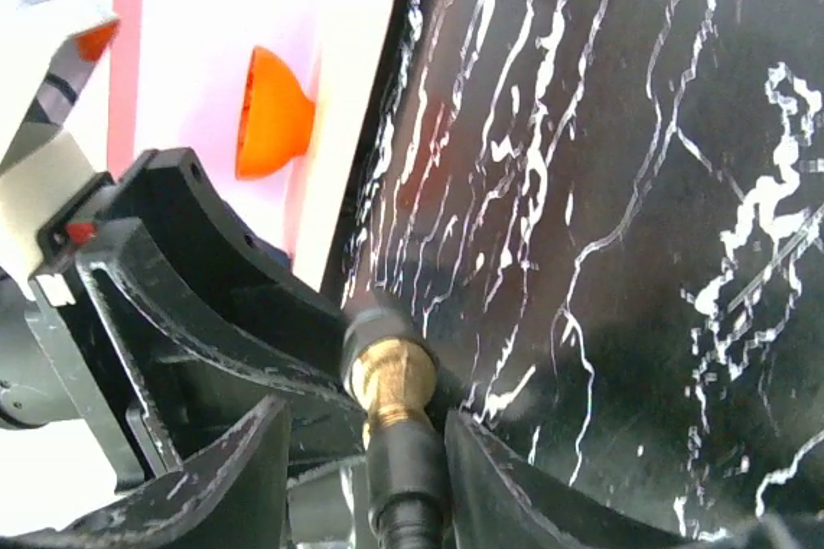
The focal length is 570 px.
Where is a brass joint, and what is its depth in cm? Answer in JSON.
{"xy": [393, 376], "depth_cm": 16.5}
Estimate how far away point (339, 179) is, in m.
0.42
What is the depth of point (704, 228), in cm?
14.2
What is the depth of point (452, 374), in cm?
26.3
